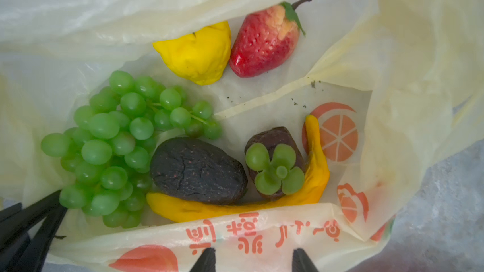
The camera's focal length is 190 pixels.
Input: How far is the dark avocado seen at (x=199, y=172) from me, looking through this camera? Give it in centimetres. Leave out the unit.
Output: 16.2
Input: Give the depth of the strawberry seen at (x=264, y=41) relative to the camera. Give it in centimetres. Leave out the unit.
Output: 16.8
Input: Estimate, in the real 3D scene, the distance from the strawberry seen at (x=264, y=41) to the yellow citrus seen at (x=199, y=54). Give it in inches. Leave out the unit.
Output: 2.3
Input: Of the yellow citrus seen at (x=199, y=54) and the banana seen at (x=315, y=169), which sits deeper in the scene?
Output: banana
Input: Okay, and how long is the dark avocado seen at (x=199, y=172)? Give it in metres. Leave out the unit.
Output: 0.083
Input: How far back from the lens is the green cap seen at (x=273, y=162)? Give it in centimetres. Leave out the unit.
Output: 14.9
